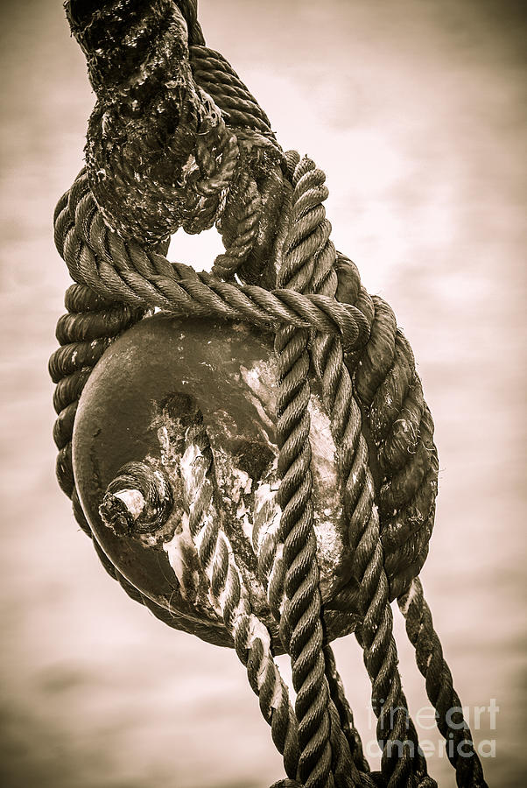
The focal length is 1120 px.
Operator: Hey, how wide's the wooden pulley block at (191,451)?
(1) 18.2 cm
(2) 27.7 cm
(3) 42.0 cm
Robot: (1)
Operator: distance from camera to the wooden pulley block at (191,451)?
(1) 79.4 cm
(2) 151.2 cm
Robot: (1)
